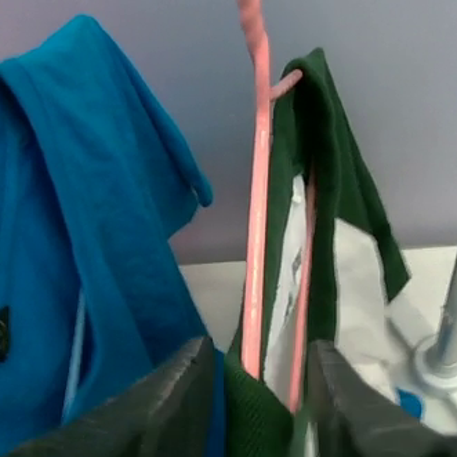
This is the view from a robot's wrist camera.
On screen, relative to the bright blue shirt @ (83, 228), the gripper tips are lower.
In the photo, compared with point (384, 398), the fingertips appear higher.
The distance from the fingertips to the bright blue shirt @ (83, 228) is 13.0 cm.
